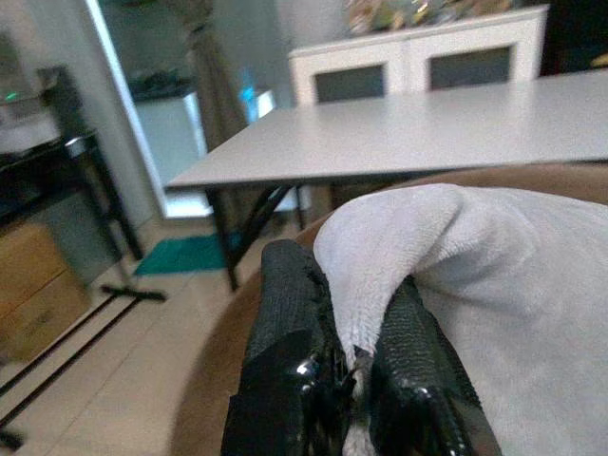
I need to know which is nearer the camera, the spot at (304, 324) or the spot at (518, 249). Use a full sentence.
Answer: When the spot at (304, 324) and the spot at (518, 249) are compared by distance to the camera, the closer is the spot at (304, 324).
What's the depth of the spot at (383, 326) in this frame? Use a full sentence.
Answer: From the viewpoint of this photo, the spot at (383, 326) is 6.1 cm away.
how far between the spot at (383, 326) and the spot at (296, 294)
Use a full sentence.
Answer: The distance from the spot at (383, 326) to the spot at (296, 294) is 1.5 cm.
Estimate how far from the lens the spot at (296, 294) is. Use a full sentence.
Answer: The spot at (296, 294) has a depth from the camera of 6.6 cm.
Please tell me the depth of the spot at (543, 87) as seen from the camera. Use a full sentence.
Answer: From the look of it, the spot at (543, 87) is 90.7 cm from the camera.
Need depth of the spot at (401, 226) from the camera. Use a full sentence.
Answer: From where the picture was taken, the spot at (401, 226) is about 7.2 cm away.
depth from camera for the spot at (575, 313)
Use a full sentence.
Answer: Seen from the camera, the spot at (575, 313) lies at a depth of 9.5 cm.
